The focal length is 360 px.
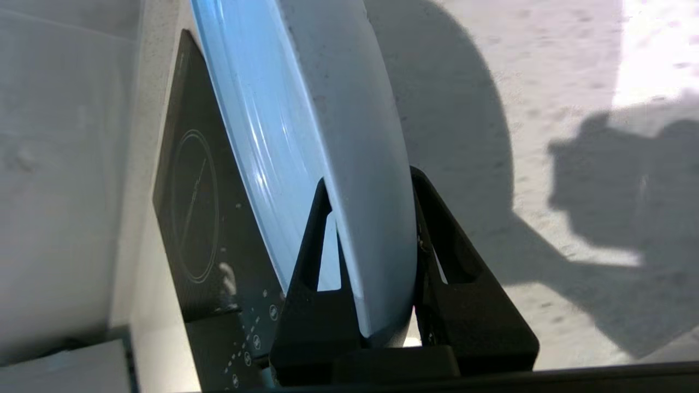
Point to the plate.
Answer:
(306,126)

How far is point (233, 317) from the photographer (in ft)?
1.163

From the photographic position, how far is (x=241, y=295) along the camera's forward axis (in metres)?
0.337

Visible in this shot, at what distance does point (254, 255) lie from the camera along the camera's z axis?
317 millimetres
